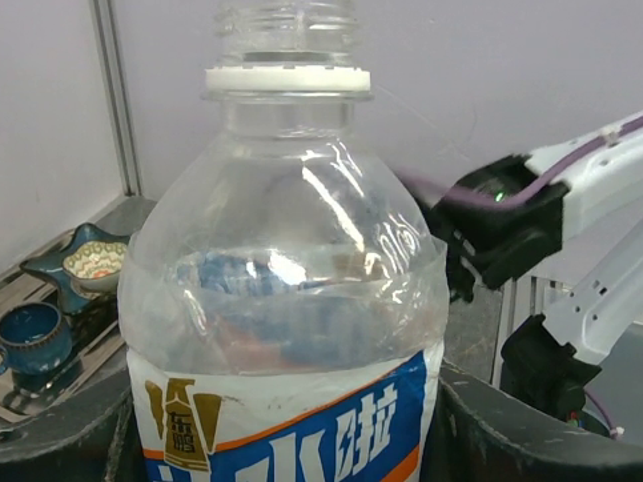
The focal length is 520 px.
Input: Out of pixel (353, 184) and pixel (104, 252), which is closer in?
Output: pixel (353, 184)
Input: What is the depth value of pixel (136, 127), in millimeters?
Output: 974
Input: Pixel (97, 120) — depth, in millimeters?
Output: 925
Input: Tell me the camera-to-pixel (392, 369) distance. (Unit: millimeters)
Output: 83
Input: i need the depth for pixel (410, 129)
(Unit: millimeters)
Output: 807
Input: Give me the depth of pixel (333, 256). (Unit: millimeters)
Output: 85
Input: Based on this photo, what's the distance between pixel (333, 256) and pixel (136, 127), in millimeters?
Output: 979
